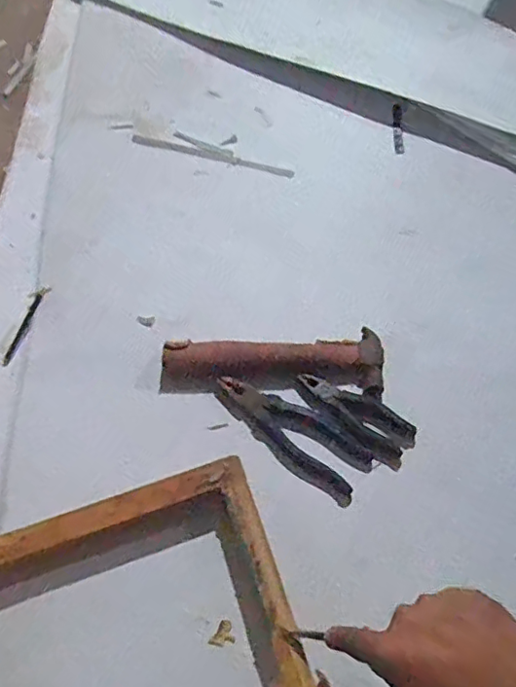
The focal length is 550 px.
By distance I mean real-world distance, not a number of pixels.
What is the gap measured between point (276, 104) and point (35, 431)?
59.3 centimetres

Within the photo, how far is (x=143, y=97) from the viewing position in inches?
33.91

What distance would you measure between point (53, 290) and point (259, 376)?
0.308 metres

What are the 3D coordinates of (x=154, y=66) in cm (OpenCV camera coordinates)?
(-16.9, -45.0, 88.8)

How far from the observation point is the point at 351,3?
93.0 cm

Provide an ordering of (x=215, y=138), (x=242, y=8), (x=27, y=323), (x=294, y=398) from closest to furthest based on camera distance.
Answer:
1. (x=294, y=398)
2. (x=27, y=323)
3. (x=215, y=138)
4. (x=242, y=8)

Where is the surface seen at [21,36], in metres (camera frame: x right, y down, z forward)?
(-0.475, -0.618, 1.099)

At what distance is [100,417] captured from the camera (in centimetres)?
64.8

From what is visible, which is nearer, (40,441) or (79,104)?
(40,441)

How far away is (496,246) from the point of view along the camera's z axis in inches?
31.55

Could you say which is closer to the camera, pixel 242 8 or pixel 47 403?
pixel 47 403

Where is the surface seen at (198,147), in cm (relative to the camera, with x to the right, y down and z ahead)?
(-9.2, -30.2, 84.1)

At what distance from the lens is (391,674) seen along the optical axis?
0.395 metres

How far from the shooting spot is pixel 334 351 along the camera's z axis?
0.642m

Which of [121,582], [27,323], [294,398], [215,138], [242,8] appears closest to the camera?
[121,582]

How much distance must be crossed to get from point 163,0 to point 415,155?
22.65 inches

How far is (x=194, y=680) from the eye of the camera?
52.0 centimetres

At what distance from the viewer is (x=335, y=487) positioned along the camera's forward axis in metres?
0.590

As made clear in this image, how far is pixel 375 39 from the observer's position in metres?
0.967

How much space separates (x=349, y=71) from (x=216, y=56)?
268 millimetres

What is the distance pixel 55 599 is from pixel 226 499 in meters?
0.202

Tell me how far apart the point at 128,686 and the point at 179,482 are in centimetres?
19.5

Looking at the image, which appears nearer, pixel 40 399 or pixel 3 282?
pixel 40 399
